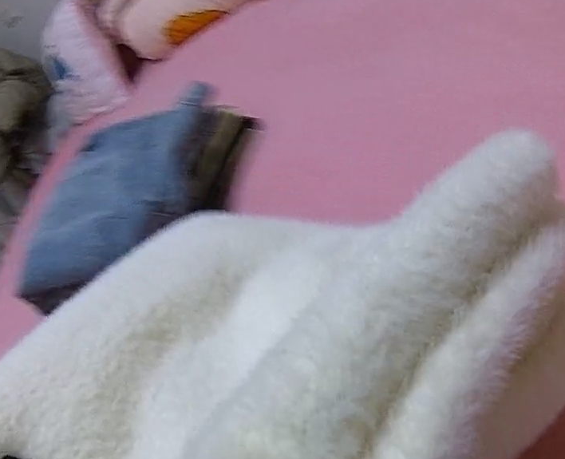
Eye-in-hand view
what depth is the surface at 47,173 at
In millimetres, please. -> 1392
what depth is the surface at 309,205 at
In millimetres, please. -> 450
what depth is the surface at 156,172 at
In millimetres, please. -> 536
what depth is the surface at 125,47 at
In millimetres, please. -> 1372
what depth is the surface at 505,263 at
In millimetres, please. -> 107
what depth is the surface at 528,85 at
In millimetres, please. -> 394
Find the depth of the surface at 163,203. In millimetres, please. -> 461
